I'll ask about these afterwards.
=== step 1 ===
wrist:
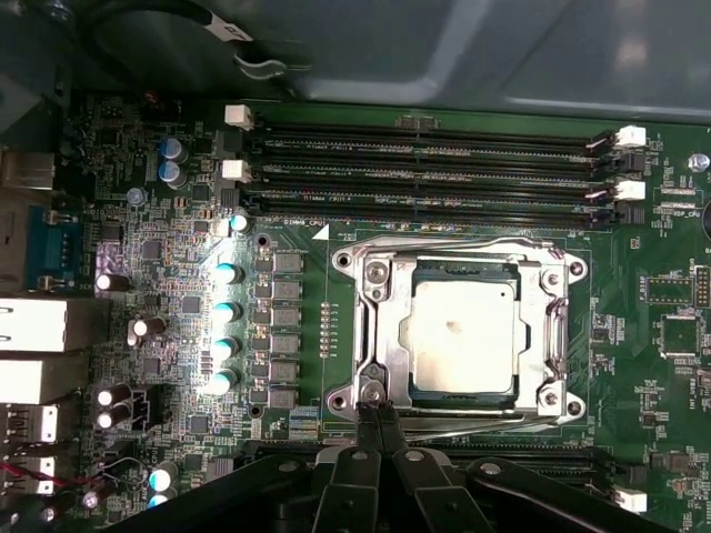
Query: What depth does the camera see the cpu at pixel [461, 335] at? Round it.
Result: 17 cm.
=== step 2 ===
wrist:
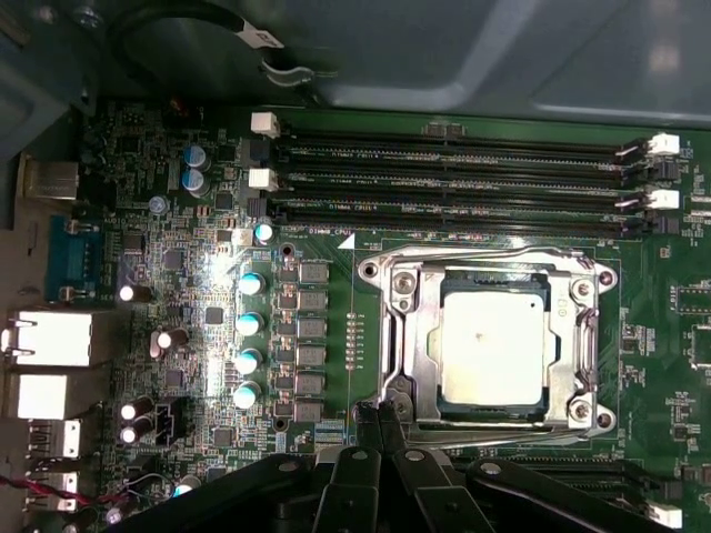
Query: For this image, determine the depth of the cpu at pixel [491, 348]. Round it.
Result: 17 cm.
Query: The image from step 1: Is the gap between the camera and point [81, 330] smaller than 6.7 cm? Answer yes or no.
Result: No.
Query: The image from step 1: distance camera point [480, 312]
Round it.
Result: 17 cm.
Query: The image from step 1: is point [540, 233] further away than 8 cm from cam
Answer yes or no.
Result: Yes.
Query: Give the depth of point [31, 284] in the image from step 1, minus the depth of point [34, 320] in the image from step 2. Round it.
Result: 2 cm.
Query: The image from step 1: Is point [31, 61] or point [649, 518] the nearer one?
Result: Point [31, 61].
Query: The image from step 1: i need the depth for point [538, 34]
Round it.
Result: 13 cm.
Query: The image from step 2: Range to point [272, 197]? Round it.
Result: 17 cm.
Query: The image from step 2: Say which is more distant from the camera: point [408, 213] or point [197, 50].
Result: Point [408, 213].
